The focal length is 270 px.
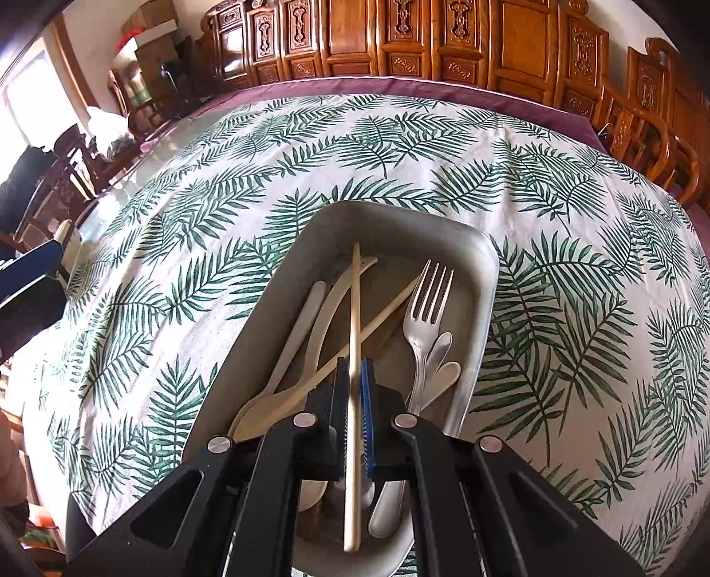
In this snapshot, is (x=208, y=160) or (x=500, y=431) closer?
(x=500, y=431)

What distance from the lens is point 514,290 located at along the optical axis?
0.187 meters

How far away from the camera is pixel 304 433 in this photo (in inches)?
2.84

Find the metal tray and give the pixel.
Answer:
(486, 284)

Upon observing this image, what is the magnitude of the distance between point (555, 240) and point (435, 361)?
0.569 feet

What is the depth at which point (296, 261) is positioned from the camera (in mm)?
170

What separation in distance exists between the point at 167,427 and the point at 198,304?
11.4cm

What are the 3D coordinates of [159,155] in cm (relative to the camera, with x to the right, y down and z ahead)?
(-48.3, -35.9, 48.0)

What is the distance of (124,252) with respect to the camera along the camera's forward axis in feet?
0.961

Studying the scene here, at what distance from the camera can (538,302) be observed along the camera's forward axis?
179mm

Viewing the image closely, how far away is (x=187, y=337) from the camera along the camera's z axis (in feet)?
0.676

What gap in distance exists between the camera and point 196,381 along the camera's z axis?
18.5cm

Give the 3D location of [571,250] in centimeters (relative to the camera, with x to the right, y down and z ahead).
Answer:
(20.9, -4.7, 19.7)

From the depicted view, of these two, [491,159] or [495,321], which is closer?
[495,321]

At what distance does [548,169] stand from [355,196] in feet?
0.854

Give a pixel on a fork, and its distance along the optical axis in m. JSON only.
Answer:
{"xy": [426, 320], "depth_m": 0.175}

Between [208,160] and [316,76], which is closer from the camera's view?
[208,160]

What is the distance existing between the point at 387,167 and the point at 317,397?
0.268 m

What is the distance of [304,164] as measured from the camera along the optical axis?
0.307m
